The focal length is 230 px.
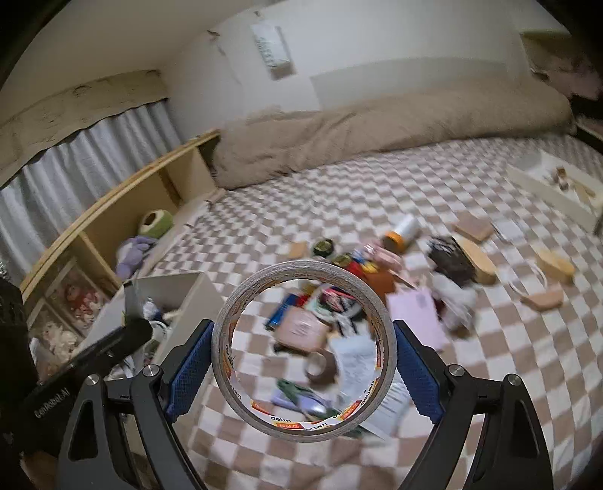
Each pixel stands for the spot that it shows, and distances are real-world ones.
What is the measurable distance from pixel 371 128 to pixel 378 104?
0.17m

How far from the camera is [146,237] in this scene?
29.96 inches

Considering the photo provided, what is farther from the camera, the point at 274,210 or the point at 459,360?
the point at 274,210

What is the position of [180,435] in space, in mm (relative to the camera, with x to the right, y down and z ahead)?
(-172, 248, 222)

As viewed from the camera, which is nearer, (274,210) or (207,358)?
(207,358)

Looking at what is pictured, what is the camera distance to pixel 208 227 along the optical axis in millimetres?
783

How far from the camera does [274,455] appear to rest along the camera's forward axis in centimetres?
20.1

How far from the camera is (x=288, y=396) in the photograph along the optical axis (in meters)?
0.26

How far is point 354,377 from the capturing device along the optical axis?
0.811 feet

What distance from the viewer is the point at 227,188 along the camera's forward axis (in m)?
1.03

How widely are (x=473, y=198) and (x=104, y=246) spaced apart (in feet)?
4.04

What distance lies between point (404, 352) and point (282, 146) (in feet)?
3.26

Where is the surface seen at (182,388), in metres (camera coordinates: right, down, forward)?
(-0.045, 0.048, 0.069)

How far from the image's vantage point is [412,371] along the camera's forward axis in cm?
8.2

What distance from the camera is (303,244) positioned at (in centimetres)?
54.1

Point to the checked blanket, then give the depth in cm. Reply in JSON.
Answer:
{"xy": [302, 204], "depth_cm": 70.2}

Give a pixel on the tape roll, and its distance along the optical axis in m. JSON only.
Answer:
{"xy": [303, 351], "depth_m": 0.310}

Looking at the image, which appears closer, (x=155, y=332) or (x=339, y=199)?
(x=155, y=332)

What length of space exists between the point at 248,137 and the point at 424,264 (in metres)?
0.93
